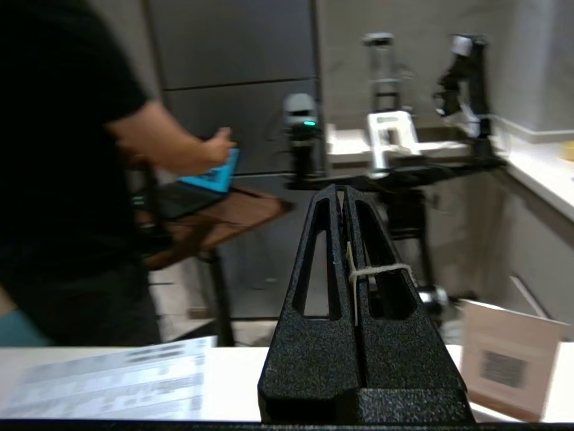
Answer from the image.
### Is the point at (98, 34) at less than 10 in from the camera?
no

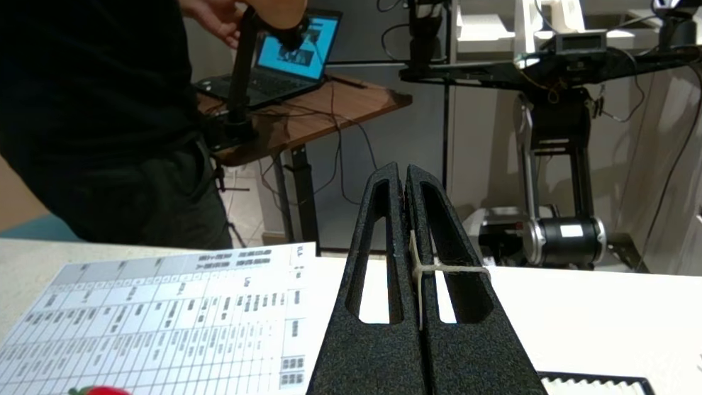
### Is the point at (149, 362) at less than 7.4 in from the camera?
no

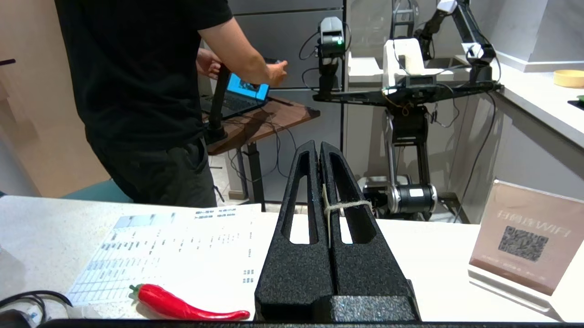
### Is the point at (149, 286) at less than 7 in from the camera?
no

